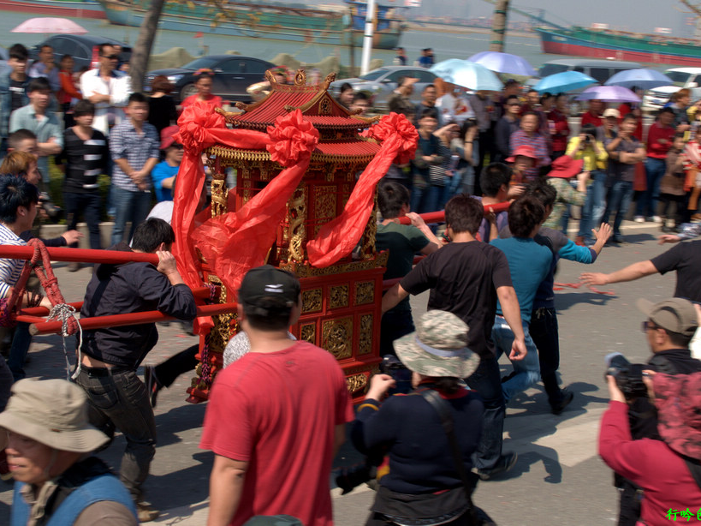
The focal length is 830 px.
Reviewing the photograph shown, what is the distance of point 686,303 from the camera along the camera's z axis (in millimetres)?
3912

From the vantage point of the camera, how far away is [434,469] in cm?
321

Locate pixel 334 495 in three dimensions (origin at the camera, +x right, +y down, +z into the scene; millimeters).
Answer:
(-99, 1413, 5030)

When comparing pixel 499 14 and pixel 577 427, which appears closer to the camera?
pixel 577 427

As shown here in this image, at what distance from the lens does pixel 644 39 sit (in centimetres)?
6543

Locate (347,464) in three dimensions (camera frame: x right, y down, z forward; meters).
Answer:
(-0.02, 1.31, 5.37)

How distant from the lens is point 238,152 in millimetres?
5014

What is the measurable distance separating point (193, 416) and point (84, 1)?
40541mm

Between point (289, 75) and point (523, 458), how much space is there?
311 cm

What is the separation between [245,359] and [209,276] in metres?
2.49

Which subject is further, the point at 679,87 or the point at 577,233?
the point at 679,87

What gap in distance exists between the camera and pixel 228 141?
5.04 m

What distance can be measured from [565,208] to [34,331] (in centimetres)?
693

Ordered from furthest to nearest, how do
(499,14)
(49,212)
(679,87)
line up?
(679,87), (499,14), (49,212)

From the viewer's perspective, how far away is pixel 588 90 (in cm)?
1615

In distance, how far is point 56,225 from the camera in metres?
9.61

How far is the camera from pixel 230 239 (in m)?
4.88

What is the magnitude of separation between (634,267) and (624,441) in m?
2.43

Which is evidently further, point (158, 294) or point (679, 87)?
point (679, 87)

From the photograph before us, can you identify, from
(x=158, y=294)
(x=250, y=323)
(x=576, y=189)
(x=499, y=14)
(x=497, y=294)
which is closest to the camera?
(x=250, y=323)

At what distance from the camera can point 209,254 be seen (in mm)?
4993

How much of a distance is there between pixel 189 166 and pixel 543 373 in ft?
10.1

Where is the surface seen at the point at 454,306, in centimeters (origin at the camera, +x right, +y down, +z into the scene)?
(65, 27, 515)
